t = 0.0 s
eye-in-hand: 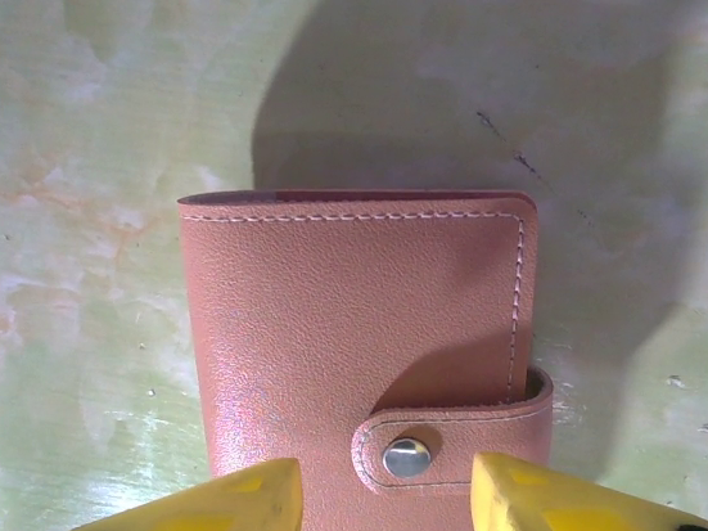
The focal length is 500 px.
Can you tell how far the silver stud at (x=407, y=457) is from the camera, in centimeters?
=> About 10.2 centimeters
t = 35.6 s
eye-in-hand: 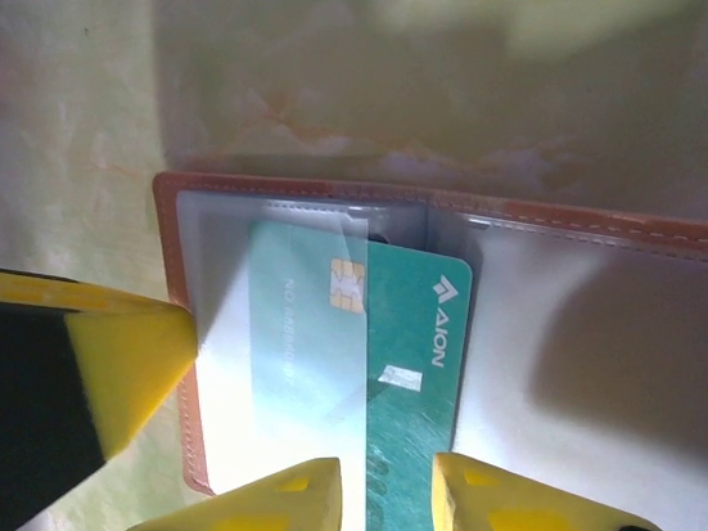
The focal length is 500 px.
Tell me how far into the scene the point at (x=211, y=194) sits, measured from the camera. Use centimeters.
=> About 12.8 centimeters
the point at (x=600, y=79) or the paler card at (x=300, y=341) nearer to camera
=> The point at (x=600, y=79)
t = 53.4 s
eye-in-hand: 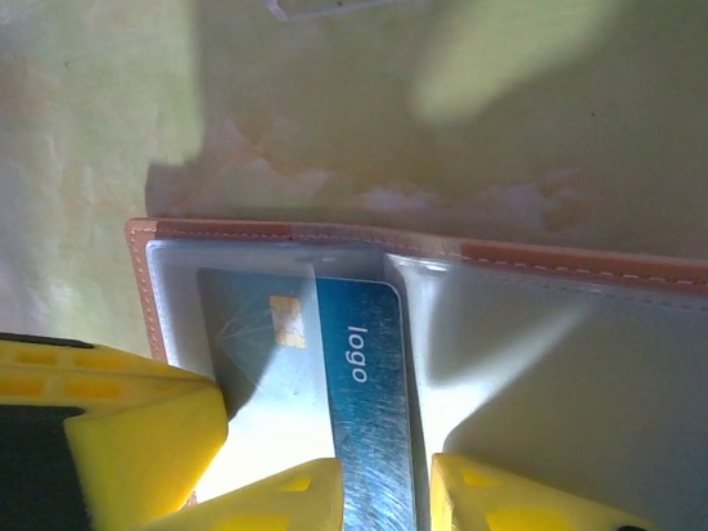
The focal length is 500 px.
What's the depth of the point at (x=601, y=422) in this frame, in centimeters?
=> About 8.0 centimeters
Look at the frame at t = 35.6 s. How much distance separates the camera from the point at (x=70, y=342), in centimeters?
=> About 10.7 centimeters
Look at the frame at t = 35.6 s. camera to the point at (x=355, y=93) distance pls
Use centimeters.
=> About 11.0 centimeters
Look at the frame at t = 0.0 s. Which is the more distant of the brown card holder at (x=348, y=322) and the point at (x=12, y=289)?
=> The point at (x=12, y=289)
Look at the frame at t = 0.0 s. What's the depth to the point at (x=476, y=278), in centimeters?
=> About 9.8 centimeters
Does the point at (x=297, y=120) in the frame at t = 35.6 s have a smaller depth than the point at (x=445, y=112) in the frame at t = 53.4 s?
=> No
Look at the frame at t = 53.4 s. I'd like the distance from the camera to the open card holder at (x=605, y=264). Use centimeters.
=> About 7.5 centimeters
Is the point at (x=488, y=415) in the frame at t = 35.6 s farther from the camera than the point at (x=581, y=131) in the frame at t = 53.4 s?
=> Yes
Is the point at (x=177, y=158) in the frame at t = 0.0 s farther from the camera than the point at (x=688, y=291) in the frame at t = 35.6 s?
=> Yes
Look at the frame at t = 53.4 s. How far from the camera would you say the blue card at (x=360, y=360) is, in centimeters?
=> About 9.9 centimeters
